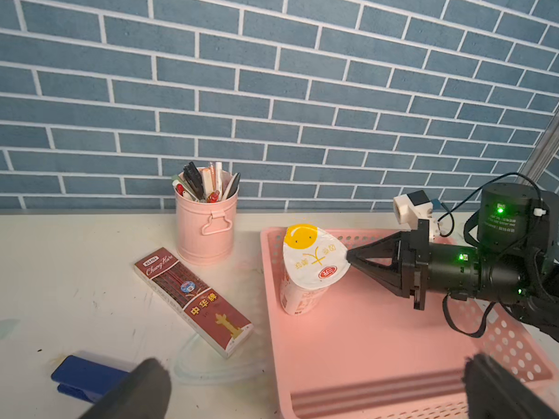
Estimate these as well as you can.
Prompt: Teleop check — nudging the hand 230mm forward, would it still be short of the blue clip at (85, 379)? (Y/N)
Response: N

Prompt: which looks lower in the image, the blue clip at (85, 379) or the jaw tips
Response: the blue clip at (85, 379)

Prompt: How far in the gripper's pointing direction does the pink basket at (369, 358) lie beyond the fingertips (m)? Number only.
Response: 0.213

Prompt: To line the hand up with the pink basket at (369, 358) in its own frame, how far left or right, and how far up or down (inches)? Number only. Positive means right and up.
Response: (+2.9, -11.7)

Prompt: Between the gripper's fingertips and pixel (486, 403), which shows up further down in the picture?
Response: pixel (486, 403)

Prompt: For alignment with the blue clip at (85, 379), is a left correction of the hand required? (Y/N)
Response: Y

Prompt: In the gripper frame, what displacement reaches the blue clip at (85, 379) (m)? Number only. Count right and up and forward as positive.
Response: (-0.233, -0.219, +0.135)

